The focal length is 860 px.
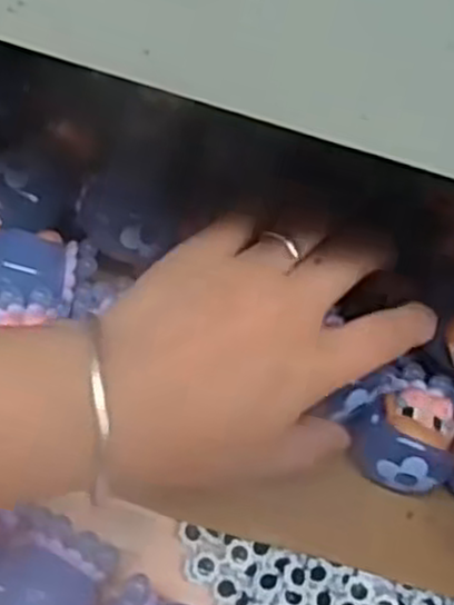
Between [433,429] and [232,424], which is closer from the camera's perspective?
[232,424]

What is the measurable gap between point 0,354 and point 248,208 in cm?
18.8

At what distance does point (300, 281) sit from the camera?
0.978 ft

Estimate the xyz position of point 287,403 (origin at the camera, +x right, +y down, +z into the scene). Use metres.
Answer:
(0.020, 0.033, 0.289)

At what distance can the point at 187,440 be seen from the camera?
0.28 metres

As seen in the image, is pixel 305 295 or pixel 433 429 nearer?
pixel 305 295

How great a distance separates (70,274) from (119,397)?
0.12 meters

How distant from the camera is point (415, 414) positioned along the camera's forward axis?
36.0 cm

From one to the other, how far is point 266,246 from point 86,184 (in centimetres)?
11.4

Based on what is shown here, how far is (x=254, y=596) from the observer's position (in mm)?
351

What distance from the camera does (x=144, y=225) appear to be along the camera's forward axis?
0.37 m

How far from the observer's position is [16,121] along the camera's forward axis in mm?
412

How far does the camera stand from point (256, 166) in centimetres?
42.3

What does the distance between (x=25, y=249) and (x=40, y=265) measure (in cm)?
1.0

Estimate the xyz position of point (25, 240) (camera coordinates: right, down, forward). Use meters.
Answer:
(-0.089, -0.028, 0.374)

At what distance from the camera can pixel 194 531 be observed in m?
0.36

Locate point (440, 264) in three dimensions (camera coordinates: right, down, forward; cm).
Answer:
(9.8, -1.8, 39.8)

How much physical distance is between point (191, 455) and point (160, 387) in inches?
0.95

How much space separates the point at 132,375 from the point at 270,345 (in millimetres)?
48

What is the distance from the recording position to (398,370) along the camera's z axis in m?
0.38

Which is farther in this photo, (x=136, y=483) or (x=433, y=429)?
(x=433, y=429)
